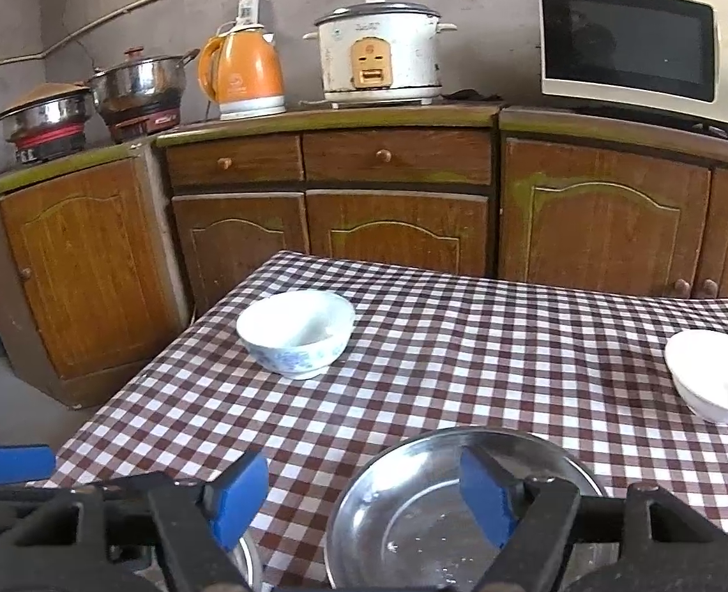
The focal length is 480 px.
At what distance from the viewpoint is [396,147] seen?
842mm

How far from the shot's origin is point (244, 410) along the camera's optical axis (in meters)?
0.478

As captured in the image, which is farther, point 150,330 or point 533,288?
point 150,330

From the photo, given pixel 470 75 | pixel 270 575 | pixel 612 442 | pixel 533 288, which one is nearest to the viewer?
pixel 270 575

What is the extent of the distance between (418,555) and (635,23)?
0.863 m

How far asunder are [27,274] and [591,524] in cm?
127.4

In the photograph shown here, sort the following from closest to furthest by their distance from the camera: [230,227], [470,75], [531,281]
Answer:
[531,281] → [230,227] → [470,75]

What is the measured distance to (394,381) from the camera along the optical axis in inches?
19.93

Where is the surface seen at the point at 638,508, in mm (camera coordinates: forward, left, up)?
(70, -51, -38)

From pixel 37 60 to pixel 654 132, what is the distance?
2.365 metres

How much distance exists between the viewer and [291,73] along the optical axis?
4.375ft

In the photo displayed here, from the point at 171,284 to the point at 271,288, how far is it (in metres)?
0.576

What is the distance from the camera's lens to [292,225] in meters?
0.989

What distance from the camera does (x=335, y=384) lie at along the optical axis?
506mm

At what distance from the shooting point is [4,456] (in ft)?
0.553

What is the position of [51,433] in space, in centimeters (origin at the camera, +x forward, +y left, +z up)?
(107.8, 88.0, -36.3)

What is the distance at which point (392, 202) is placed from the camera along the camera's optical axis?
89.3 cm

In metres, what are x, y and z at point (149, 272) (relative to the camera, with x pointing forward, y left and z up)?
(1.121, 0.545, 0.069)

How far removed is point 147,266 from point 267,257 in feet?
1.114

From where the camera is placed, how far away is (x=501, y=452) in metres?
0.373

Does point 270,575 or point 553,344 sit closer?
point 270,575

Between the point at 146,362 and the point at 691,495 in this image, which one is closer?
the point at 691,495

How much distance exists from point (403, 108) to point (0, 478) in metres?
0.817
